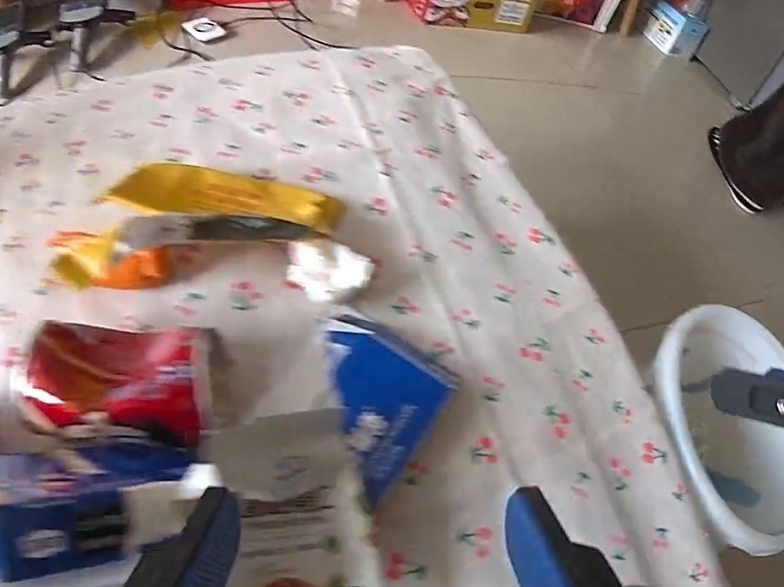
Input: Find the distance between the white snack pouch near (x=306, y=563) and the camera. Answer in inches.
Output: 7.1in
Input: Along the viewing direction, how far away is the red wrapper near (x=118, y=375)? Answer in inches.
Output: 7.4in
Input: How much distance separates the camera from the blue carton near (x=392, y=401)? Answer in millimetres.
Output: 225mm
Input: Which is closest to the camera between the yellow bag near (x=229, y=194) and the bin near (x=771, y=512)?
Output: the yellow bag
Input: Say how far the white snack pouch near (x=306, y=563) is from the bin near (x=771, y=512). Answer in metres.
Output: 0.364m
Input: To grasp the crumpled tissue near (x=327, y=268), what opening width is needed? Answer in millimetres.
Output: 42mm
